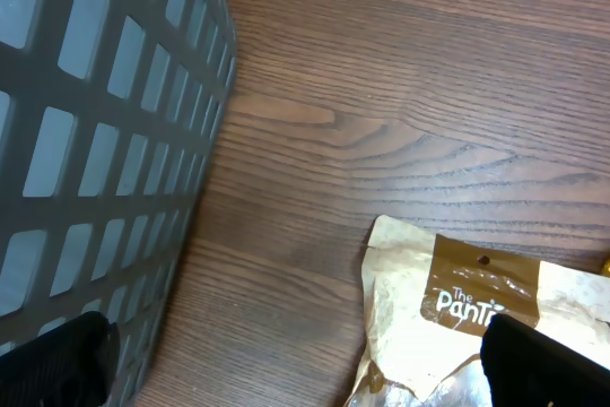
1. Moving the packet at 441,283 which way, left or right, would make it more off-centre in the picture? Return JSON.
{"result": "right"}
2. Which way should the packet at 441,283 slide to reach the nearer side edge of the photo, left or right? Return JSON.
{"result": "right"}
